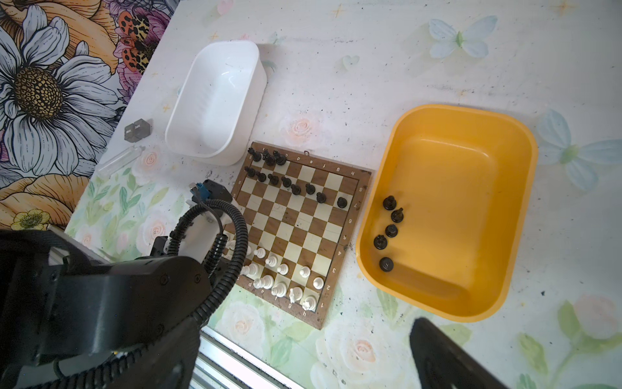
Best lateral move for the gripper to clear the black chessman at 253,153: right.
The side of the image the board at 303,230 must move toward to reach the yellow plastic tray at 456,170 is the right.
The yellow plastic tray at 456,170 is the target; the vertical direction the board at 303,230 needs to travel in the image is up.
In this shot, the vertical image direction of the board at 303,230 with respect to the black chessman is down.
